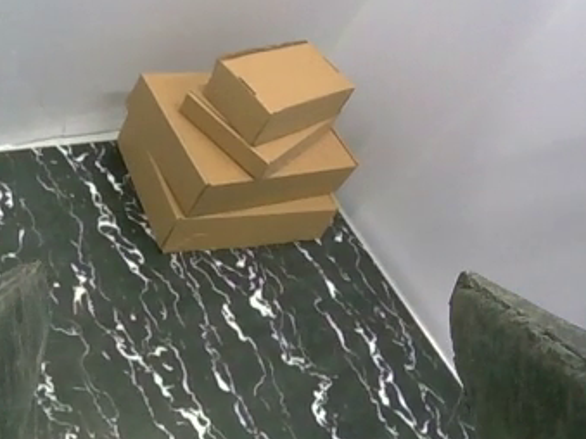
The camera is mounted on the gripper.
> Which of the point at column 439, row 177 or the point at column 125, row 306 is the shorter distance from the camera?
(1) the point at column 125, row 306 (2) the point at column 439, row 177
(1) the point at column 125, row 306
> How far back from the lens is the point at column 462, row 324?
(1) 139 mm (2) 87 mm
(1) 139 mm
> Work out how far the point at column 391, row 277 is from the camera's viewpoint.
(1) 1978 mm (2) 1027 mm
(2) 1027 mm
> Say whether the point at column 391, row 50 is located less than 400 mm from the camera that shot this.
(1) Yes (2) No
(2) No
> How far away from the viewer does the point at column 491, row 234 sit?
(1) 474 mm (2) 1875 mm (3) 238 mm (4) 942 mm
(4) 942 mm
